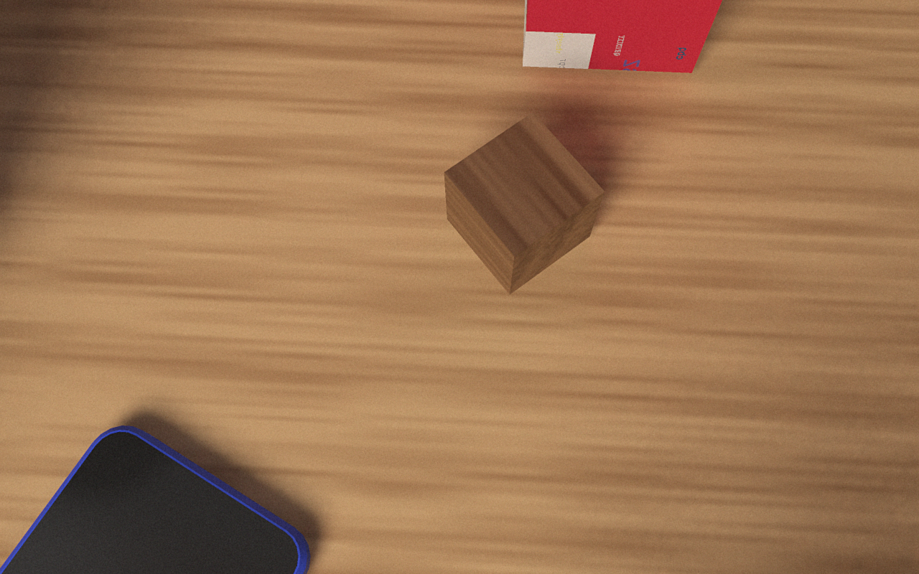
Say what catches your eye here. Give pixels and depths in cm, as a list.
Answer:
- cube (521, 201): 23.5 cm

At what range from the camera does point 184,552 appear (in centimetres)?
22.7

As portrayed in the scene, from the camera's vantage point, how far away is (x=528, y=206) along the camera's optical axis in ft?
0.77

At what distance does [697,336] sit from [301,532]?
125 millimetres

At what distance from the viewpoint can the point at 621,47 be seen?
273 mm

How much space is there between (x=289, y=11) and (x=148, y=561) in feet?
0.59

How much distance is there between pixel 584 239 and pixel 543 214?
33 millimetres

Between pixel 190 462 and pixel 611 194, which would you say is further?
pixel 611 194

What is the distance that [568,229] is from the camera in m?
0.24

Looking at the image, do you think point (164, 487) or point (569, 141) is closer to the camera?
point (164, 487)

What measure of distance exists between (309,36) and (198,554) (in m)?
0.17

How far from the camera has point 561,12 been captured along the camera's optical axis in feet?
0.85

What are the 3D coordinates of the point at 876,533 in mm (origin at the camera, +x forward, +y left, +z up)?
(234, -112, -67)

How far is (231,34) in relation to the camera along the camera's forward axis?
29.2cm

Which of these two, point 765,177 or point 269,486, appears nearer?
point 269,486

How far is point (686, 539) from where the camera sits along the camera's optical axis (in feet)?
0.77

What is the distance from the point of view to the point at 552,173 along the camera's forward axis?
238mm

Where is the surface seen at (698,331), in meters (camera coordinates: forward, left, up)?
(0.254, -0.070, -0.013)
